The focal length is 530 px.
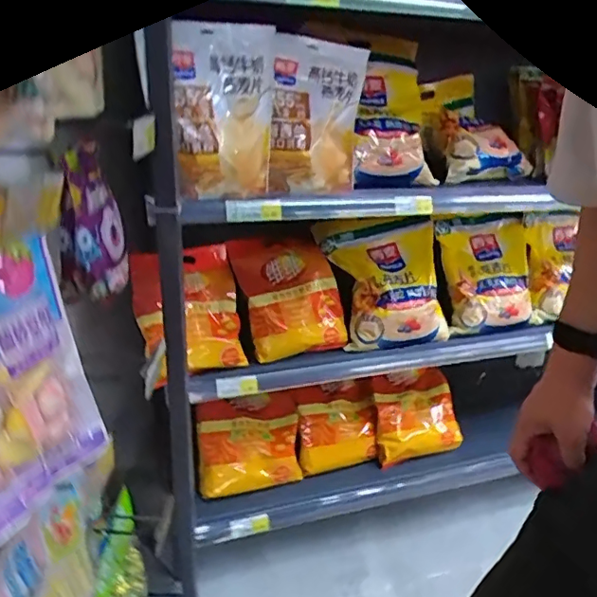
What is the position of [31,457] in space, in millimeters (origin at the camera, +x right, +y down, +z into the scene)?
(-227, 135, 454)

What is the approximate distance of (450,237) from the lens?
131.1cm

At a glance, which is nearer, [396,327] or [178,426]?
[178,426]

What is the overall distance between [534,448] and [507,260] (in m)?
0.823

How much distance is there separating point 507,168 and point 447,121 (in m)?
0.191

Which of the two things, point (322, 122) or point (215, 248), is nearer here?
point (322, 122)

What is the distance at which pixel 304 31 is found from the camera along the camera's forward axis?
105.4cm

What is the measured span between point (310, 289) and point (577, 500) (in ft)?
2.319

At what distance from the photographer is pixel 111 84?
0.752 meters

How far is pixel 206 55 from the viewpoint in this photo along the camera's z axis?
93.6cm

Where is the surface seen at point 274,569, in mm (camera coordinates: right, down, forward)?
(-56, 631, 1243)

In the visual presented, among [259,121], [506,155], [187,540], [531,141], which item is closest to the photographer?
[259,121]

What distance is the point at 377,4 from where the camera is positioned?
92.4cm

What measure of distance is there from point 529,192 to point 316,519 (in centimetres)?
93.5

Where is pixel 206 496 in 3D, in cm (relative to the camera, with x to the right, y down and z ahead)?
(-20.9, 44.7, 120.9)

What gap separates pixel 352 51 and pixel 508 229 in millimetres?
611

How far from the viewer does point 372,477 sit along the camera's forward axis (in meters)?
1.338

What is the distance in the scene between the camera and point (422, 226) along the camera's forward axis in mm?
1277

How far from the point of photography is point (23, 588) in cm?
53.5

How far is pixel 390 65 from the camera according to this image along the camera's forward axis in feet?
4.019

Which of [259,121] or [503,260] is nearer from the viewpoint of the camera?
[259,121]

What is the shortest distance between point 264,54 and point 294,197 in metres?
0.262

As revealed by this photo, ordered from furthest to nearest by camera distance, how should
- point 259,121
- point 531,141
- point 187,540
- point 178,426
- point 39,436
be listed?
point 531,141, point 187,540, point 259,121, point 178,426, point 39,436
